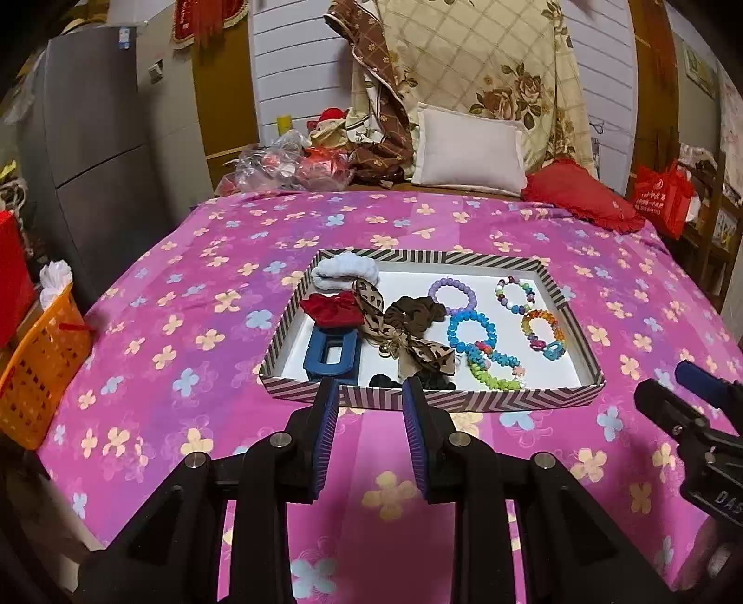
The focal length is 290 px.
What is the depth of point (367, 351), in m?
0.302
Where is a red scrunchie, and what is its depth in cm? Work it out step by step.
Location: (331, 311)
Endpoints: (304, 312), (359, 308)
Size in pixels = sqrt((359 - 304)**2 + (312 - 308)**2) = 55 px
True size ~ 5.5 cm
Depth = focal length * true size / size in pixels = 290 * 5.5 / 55 = 29.0 cm
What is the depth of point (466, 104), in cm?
84.0
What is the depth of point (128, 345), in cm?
32.0
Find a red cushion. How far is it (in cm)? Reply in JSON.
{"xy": [563, 185], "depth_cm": 67.3}
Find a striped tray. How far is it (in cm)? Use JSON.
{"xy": [290, 389], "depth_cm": 24.1}
